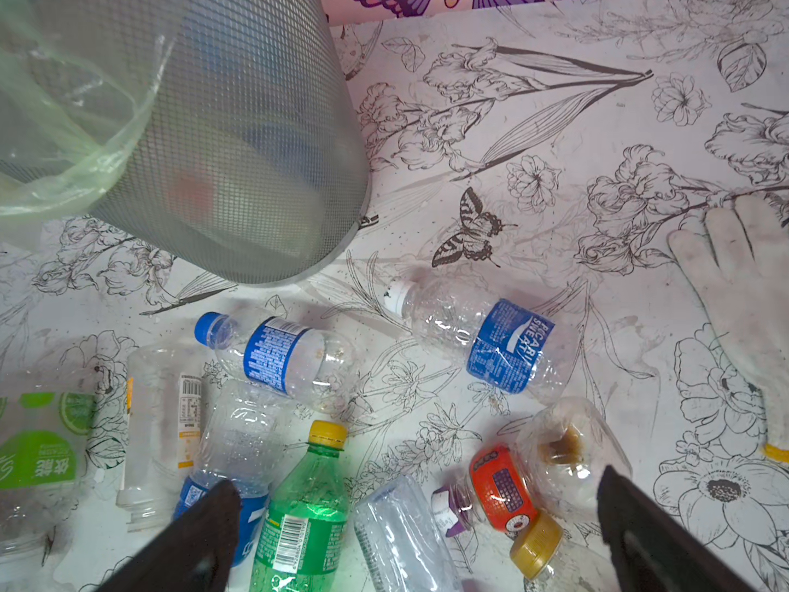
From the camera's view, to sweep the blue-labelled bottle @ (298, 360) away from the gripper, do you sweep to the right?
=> no
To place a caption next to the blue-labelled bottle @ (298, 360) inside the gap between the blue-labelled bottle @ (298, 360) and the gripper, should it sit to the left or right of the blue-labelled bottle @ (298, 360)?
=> right
